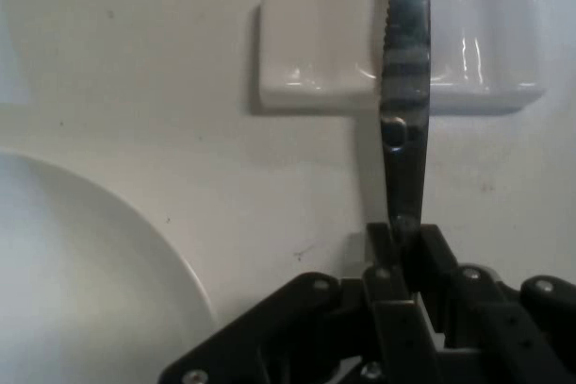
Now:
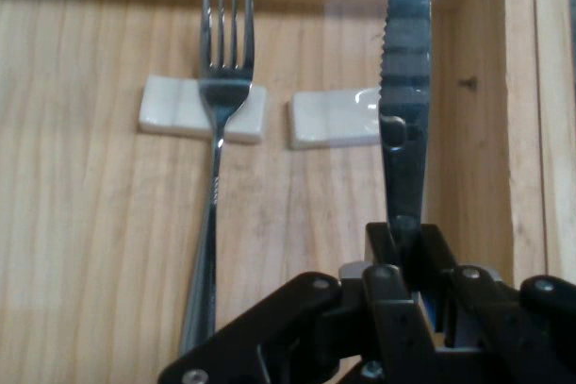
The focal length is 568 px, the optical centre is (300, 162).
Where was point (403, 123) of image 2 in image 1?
moved
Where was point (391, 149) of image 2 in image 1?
moved
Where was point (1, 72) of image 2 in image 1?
out of view
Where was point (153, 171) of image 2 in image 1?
out of view
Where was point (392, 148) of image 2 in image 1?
moved
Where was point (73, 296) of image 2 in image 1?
out of view
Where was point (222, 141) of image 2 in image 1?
out of view
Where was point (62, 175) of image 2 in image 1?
out of view
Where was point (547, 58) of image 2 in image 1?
out of view
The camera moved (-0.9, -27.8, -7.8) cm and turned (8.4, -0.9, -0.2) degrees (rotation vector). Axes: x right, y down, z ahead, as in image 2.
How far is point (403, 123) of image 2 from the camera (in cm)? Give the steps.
Match in image 1: it moved, so can't triangulate
Estimated depth ≈ 16.9 cm
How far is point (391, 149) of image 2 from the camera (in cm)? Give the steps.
Match in image 1: it moved, so can't triangulate
Estimated depth ≈ 17.1 cm
